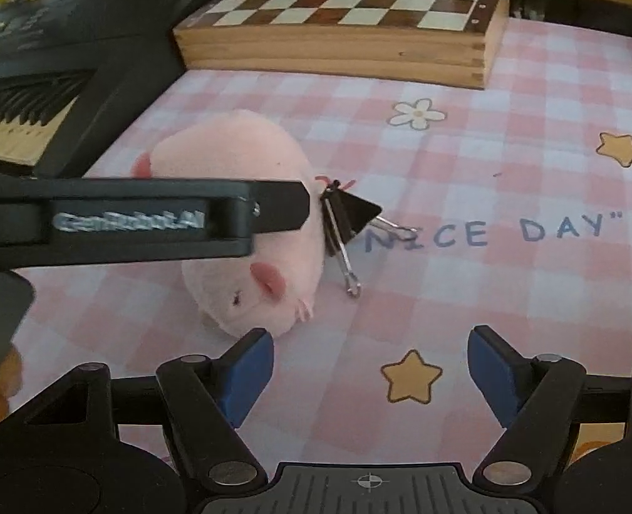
Determine the additional camera distance of the spot at (18, 27) over the spot at (433, 201).
Options: 0.621 metres | 0.348 metres
0.348 metres
If I'm looking through this camera, how far away is the spot at (205, 402)?
Options: 0.042 metres | 0.077 metres
0.077 metres
Could you estimate how far the spot at (369, 110) is from the camera?
Options: 0.315 metres | 0.195 metres
0.315 metres
What is the distance between the spot at (205, 402) and the spot at (433, 201), measured point to point?
Options: 1.718 metres | 0.410 metres | 0.839 metres | 0.200 metres
0.200 metres
In this image, is the spot at (595, 409) over 0.2 metres away from the camera?
Options: Yes | No
No
whether the spot at (257, 351) is farther from the viewer than the spot at (161, 336)
Options: Yes | No
No
